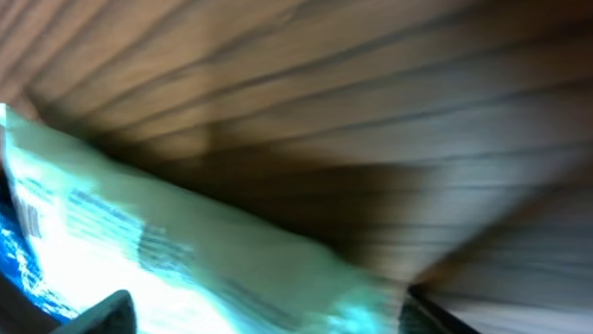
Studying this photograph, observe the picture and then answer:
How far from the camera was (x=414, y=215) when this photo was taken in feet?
0.261

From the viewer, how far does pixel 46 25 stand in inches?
3.67

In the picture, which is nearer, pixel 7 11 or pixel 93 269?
pixel 7 11

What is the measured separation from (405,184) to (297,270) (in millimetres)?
34

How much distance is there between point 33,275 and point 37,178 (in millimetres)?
100

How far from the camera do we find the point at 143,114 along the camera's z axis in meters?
0.099

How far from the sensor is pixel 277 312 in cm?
9.0

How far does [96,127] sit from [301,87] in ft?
0.245

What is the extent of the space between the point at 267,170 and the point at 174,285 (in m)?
0.044

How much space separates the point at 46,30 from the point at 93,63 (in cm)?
1.5

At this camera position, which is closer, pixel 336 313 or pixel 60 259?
pixel 336 313

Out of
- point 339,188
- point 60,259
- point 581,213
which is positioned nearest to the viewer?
point 581,213

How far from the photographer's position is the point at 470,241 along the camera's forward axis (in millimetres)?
78

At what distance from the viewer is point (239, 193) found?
10.2 cm

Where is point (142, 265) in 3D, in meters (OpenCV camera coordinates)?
(-0.045, 0.029, 0.109)

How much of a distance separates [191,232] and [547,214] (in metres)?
0.077

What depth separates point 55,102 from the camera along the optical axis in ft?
0.378

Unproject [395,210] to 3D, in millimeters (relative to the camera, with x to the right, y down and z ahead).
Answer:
(20, 9, 81)

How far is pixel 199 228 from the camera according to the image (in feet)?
0.325

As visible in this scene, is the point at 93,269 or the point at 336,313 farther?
the point at 93,269

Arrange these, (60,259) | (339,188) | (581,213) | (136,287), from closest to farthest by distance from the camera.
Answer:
(581,213), (339,188), (136,287), (60,259)

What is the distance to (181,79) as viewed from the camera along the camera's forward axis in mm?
84

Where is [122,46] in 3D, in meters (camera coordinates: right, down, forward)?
(-0.040, -0.028, 0.086)
